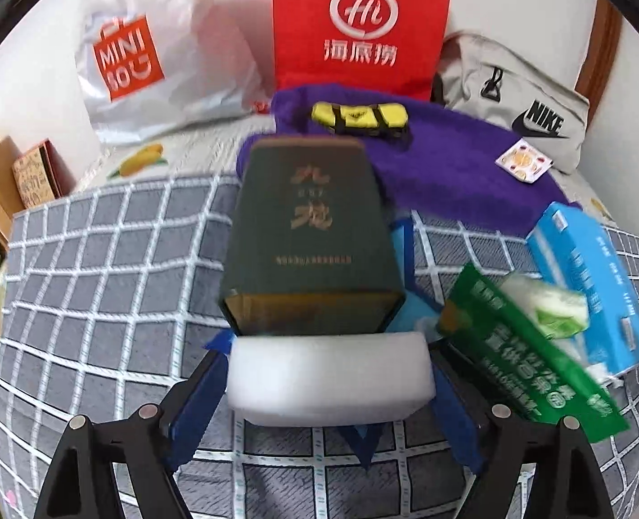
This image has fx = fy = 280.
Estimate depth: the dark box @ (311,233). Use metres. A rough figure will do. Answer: 0.12 m
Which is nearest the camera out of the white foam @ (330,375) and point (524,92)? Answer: the white foam @ (330,375)
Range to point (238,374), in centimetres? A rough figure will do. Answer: 9 cm
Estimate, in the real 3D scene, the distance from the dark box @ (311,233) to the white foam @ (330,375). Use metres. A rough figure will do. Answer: 0.06 m
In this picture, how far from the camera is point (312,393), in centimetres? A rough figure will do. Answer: 9 cm
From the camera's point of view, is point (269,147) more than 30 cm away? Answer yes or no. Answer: no
